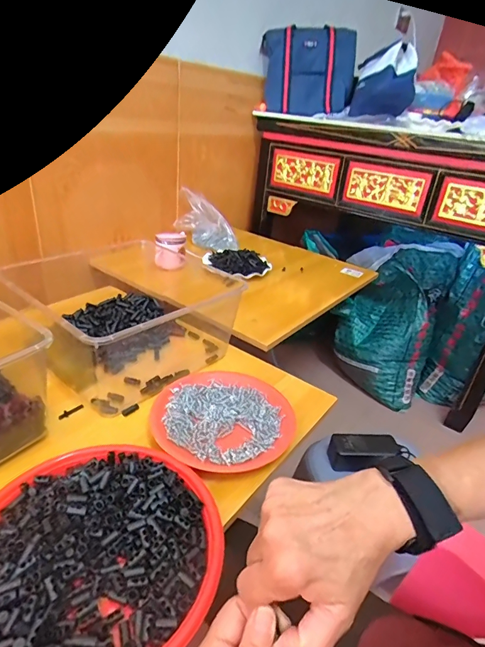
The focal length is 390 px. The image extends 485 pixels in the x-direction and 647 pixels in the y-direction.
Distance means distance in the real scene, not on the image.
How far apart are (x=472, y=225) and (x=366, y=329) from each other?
0.52 metres

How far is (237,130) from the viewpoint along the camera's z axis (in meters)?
1.35

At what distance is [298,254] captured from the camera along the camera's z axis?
51.93 inches

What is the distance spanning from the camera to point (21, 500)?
407mm

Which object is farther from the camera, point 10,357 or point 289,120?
point 289,120

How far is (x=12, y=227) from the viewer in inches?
34.66

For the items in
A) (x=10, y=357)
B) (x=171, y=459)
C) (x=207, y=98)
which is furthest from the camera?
(x=207, y=98)

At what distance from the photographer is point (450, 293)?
140.7cm

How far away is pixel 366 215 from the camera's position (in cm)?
128.0

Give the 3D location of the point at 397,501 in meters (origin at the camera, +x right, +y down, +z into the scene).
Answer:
(0.108, 0.124, 0.270)

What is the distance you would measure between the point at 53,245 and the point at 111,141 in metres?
0.31

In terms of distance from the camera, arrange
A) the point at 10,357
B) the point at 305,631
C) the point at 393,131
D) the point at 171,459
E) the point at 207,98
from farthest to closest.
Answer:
the point at 207,98
the point at 393,131
the point at 171,459
the point at 10,357
the point at 305,631

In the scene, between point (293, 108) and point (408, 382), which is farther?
point (408, 382)

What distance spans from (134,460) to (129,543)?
9.3 centimetres

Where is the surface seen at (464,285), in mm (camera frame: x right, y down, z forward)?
(777, -133, 1359)

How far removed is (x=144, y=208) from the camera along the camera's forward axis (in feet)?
3.75

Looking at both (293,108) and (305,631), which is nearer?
(305,631)

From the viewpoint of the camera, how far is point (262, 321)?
1.57 metres

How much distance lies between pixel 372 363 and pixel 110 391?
3.498 ft

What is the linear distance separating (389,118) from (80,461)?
1198mm

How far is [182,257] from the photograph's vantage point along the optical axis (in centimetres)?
100.7

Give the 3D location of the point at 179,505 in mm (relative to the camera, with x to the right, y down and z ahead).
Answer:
(-65, 190, 406)
